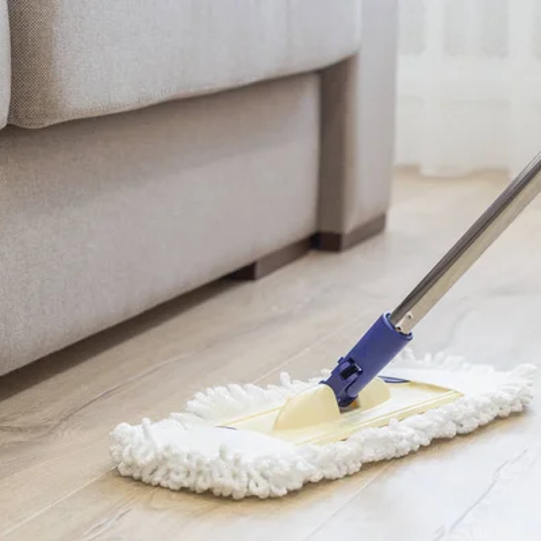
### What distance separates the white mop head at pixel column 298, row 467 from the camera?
1.885 meters.

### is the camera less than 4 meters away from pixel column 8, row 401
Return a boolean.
True

